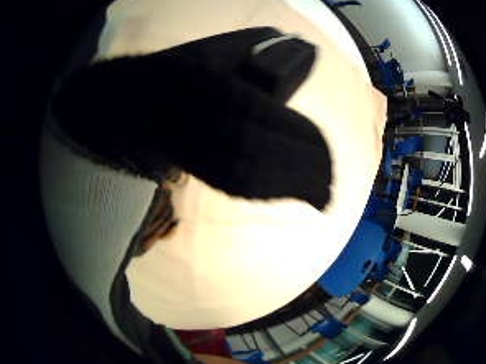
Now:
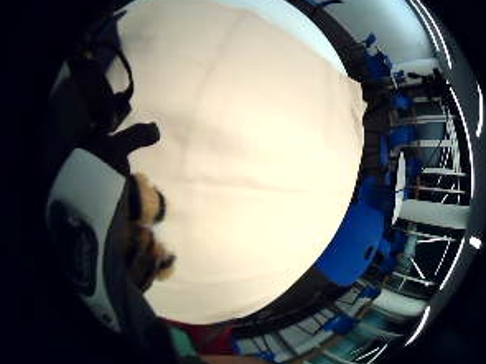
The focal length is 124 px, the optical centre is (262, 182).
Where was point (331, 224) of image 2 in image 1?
[338, 247]
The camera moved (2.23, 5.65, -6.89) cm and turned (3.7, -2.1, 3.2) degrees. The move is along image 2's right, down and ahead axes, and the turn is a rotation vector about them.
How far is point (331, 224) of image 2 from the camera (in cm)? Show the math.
Same point in image 1: (338, 247)
Lens distortion: too large to triangulate
Depth by eye ≈ 33.4 cm
